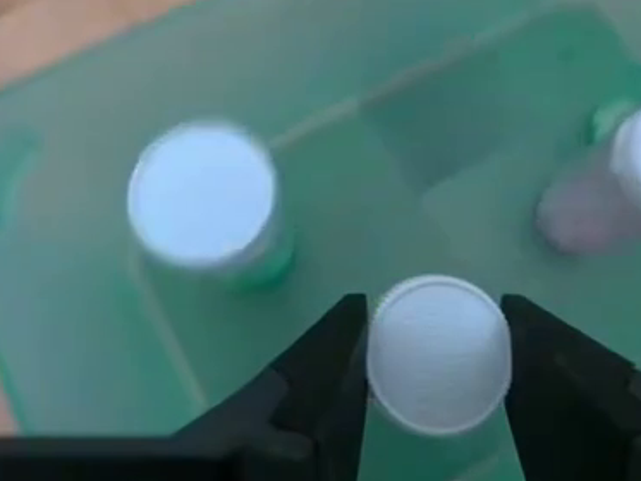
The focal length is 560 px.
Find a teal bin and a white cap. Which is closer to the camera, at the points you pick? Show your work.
Teal bin: at (420, 55), depth: about 18.1 cm
White cap: at (440, 334), depth: about 9.0 cm
Compare the depths: 9.0 < 18.1
Closer to the camera: white cap
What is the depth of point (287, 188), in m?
0.171
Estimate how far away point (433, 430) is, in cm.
8.6
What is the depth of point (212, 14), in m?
0.181
